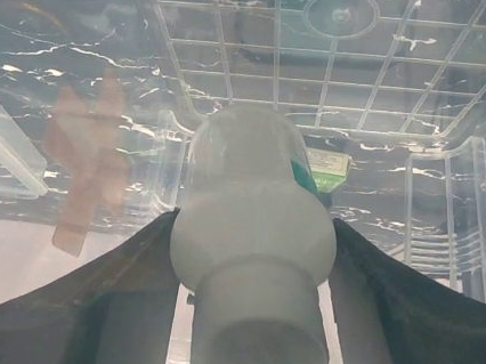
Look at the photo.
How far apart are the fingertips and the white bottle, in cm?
Approximately 3.4 cm.
